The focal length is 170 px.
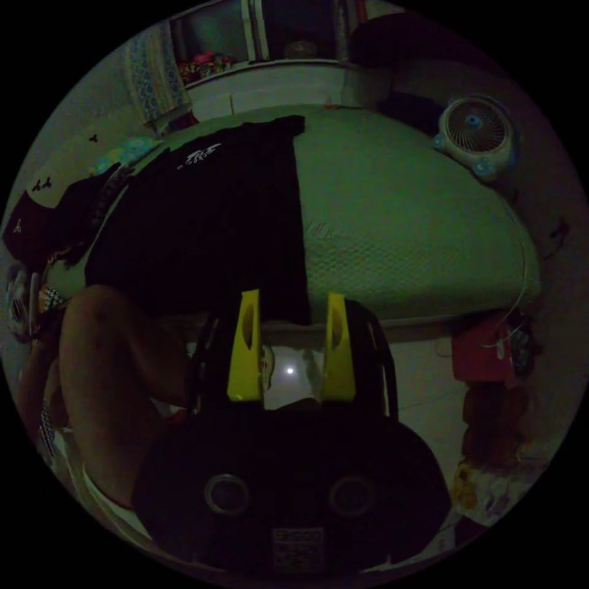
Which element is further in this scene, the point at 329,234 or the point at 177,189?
the point at 177,189

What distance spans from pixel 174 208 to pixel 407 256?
601 millimetres

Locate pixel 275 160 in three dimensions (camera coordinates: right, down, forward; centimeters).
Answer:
(-6.1, -37.9, 38.0)

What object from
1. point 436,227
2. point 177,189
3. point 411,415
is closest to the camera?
point 436,227

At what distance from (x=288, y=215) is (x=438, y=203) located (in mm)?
393

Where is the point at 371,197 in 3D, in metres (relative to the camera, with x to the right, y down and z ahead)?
(0.162, -0.225, 0.320)

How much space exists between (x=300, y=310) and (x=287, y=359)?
2.243ft

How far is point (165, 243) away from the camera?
342mm

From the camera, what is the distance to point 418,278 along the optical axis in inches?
11.64

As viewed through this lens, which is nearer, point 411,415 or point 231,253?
point 231,253

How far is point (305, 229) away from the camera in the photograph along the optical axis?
0.309 metres

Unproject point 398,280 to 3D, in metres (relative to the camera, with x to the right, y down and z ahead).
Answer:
(0.195, -0.038, 0.299)

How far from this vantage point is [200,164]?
0.451 meters

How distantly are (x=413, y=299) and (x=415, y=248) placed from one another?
0.109 m

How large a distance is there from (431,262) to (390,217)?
12.6 cm

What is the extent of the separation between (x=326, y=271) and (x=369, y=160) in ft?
1.151

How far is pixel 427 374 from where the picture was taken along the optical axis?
0.824 metres

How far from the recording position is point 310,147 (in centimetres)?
38.1

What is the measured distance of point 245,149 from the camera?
0.431 metres

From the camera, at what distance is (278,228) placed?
314mm

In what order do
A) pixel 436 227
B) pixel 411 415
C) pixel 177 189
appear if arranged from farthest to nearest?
pixel 411 415 → pixel 177 189 → pixel 436 227

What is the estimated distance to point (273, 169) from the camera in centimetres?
36.6

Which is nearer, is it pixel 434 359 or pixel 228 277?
pixel 228 277
